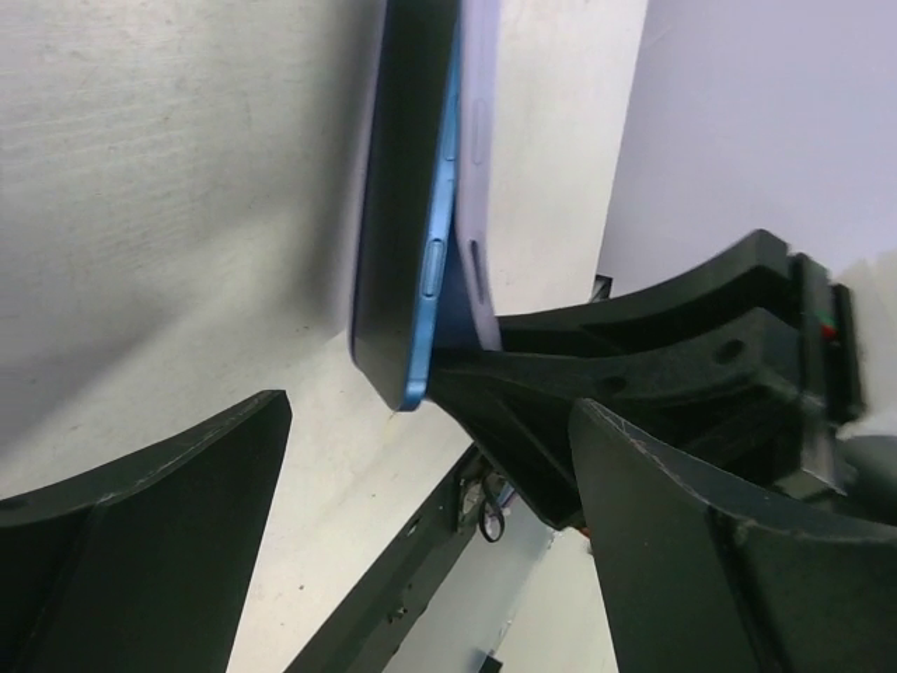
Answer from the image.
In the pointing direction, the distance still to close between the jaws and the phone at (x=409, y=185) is 66 millimetres.
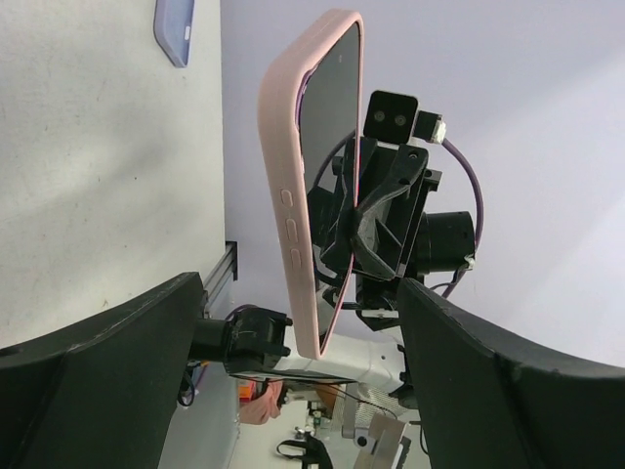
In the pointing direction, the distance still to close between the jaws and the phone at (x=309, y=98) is 19 millimetres.
